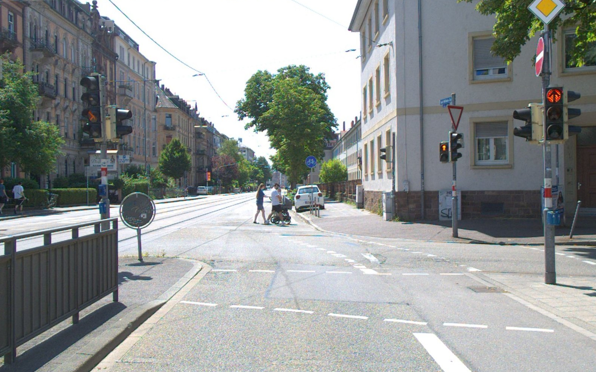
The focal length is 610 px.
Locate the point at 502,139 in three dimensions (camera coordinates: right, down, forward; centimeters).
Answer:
(758, -163, 2248)

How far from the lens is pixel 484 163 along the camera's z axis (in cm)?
2243

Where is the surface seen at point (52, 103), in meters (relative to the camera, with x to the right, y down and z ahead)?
(-21.53, -6.88, 53.14)

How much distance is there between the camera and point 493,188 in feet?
72.7

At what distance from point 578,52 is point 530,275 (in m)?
13.3

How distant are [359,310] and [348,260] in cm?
479

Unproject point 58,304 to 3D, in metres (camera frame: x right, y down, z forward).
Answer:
(-2.23, 1.05, 5.65)

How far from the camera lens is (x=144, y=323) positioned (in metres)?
6.68

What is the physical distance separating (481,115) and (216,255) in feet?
42.7

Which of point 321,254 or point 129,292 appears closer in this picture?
point 129,292

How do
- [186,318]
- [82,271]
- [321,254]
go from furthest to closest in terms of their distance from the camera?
[321,254] → [186,318] → [82,271]

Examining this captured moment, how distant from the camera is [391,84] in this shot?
79.8 ft

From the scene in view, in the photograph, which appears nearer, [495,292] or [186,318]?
[186,318]

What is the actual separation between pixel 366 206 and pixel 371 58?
23.8 ft

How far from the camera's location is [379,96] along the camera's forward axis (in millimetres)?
28676

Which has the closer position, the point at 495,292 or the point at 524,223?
the point at 495,292

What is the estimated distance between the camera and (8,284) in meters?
4.70

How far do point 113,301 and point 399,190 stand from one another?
55.2 feet

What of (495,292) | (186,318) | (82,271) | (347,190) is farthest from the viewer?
(347,190)

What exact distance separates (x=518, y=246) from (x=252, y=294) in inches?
351

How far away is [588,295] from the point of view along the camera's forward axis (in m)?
8.64

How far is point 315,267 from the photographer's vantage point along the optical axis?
37.1 feet

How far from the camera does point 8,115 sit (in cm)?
3529
